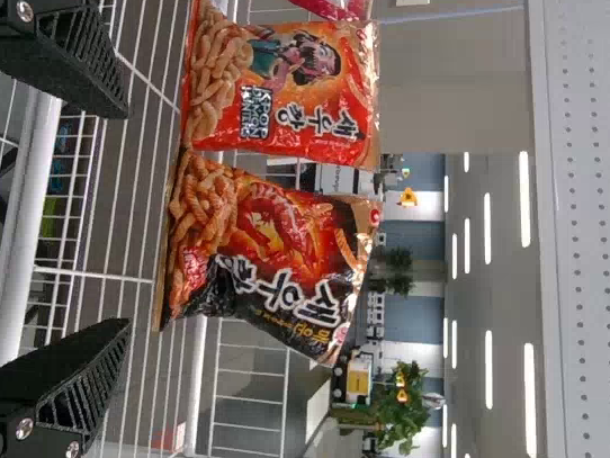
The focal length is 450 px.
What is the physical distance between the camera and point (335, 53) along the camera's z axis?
0.47 metres

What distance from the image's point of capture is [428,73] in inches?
60.05

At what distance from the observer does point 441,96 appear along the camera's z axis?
162.8 cm

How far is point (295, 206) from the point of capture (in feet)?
1.47

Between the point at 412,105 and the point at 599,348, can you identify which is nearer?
the point at 599,348

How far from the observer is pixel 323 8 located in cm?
50.7

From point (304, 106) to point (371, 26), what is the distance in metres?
0.12

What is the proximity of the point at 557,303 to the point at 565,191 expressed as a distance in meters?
0.11

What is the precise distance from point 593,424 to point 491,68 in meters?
1.35

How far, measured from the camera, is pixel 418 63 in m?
1.54

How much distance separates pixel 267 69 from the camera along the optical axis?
469 millimetres

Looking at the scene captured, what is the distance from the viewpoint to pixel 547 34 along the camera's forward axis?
46.7 cm

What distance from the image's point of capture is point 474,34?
1.50 metres

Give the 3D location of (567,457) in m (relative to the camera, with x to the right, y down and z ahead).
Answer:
(0.233, 0.203, 0.398)

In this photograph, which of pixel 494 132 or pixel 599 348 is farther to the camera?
pixel 494 132

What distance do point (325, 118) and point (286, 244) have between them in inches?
5.59

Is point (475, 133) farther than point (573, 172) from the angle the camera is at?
Yes

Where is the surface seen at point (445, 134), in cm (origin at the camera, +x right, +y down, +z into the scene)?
(61.6, -41.8, 194.9)

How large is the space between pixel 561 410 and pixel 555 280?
0.382 ft

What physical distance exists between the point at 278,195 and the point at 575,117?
1.023ft

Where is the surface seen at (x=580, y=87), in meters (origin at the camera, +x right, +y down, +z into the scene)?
(0.282, -0.146, 0.451)
